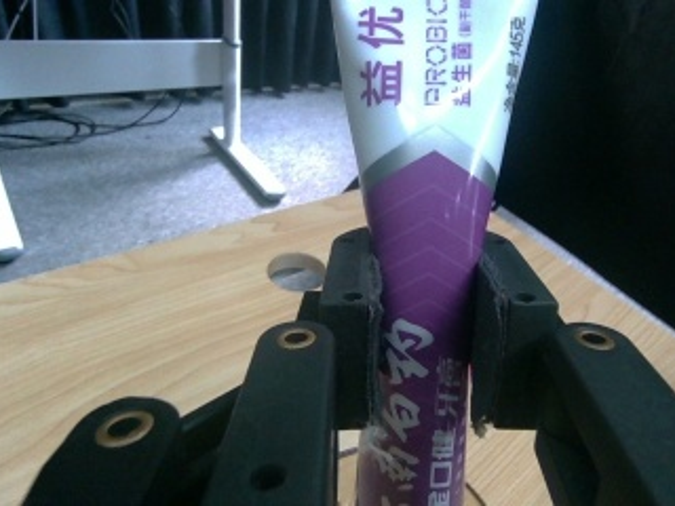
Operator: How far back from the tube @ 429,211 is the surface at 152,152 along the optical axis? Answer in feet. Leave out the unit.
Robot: 5.2
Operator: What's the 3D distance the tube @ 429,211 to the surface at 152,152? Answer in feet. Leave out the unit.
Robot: 5.8
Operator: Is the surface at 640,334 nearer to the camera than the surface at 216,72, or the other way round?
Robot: surface at 640,334
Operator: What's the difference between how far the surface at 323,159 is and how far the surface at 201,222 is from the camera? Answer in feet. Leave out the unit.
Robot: 1.4
